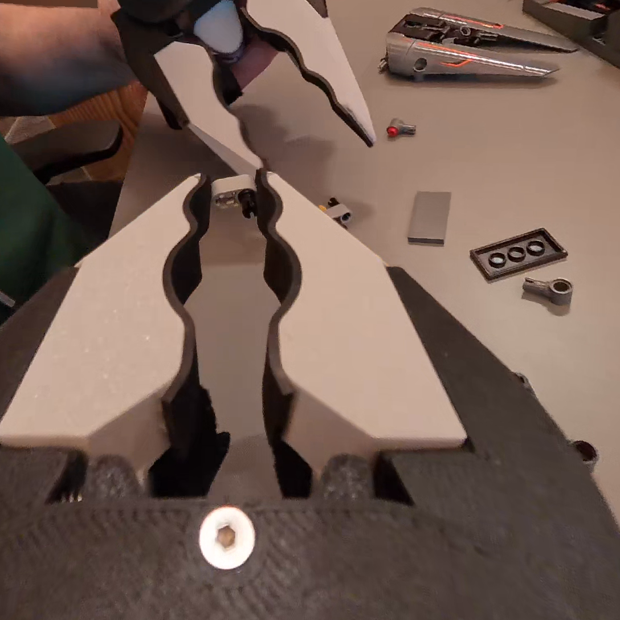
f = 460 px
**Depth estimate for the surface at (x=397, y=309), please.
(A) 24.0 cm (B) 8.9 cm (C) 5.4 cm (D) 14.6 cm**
(B) 8.9 cm

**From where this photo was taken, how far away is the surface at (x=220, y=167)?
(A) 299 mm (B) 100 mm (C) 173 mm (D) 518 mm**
(A) 299 mm

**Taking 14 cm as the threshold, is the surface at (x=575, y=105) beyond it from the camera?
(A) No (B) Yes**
(B) Yes

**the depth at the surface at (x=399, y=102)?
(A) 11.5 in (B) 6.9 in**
(A) 11.5 in

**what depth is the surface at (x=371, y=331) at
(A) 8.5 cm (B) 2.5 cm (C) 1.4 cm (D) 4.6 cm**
(A) 8.5 cm

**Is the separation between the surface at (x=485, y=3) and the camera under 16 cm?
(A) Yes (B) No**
(B) No

